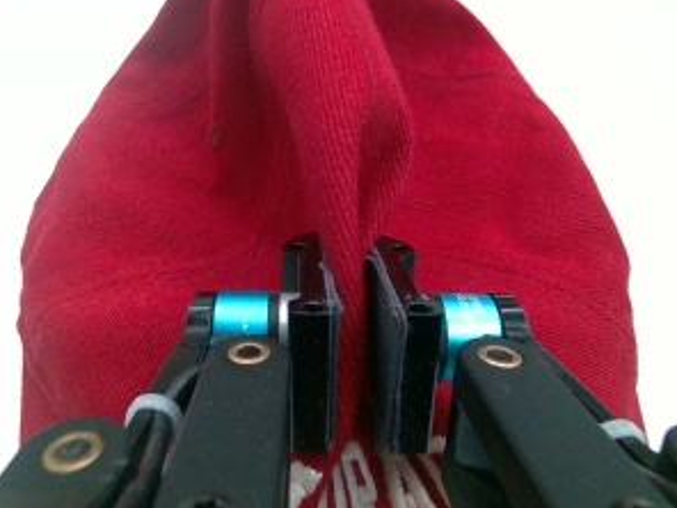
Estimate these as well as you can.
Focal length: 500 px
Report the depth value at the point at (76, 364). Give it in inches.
around 4.3 inches
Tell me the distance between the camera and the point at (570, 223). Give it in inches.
around 5.7 inches
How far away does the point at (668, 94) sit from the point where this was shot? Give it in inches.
around 11.3 inches
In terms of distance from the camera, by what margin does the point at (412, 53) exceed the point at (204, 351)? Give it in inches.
around 4.1 inches
